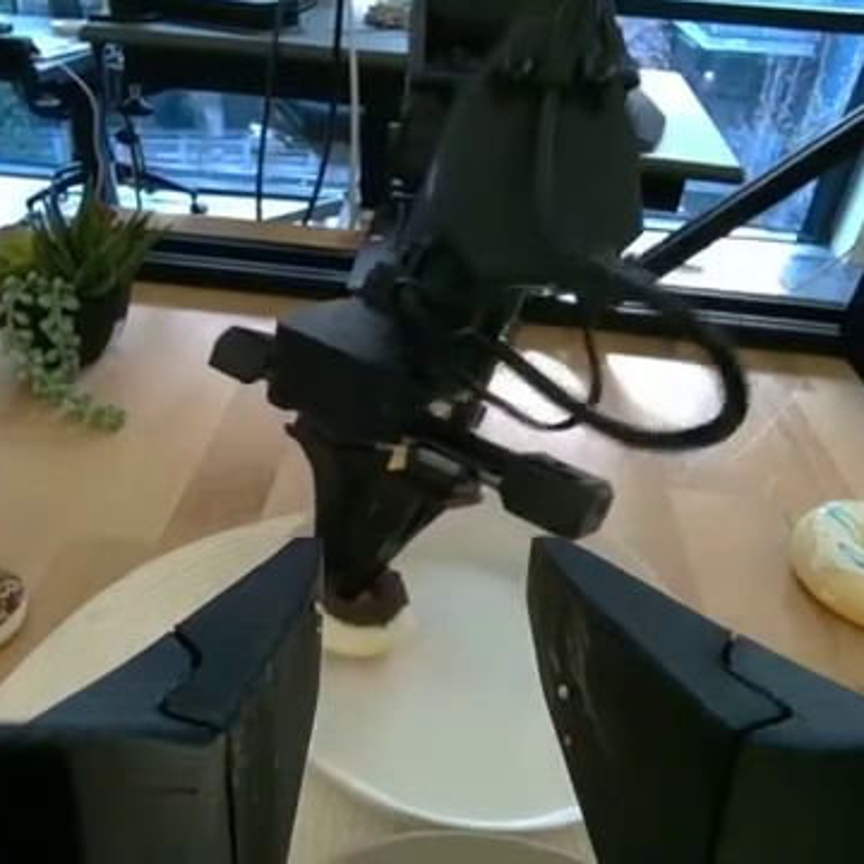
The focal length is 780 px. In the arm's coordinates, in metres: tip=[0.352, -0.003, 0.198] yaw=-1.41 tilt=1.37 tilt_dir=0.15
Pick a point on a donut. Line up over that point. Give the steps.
Donut: at (368, 630)
Where the gripper would land: below the picture
Gap right in the picture ≈ 0.005 m
Gap up in the picture ≈ 0.168 m
Picture right, in the arm's axes = (cos(yaw), sin(yaw)) = (cos(-1.41), sin(-1.41)) = (0.160, -0.987)
Picture up, in the arm's axes = (-sin(yaw), cos(yaw)) = (0.987, 0.160)
Move = gap right × picture right + gap up × picture up = 0.005 × (0.160, -0.987) + 0.168 × (0.987, 0.160) = (0.167, 0.022) m
New position = tip + move = (0.352, -0.003) + (0.167, 0.022) = (0.519, 0.019) m
Length of the move = √(0.167² + 0.022²) = 0.168 m
Lined up before moving (within 0.02 m)? 0.168 ≥ 0.02, so no
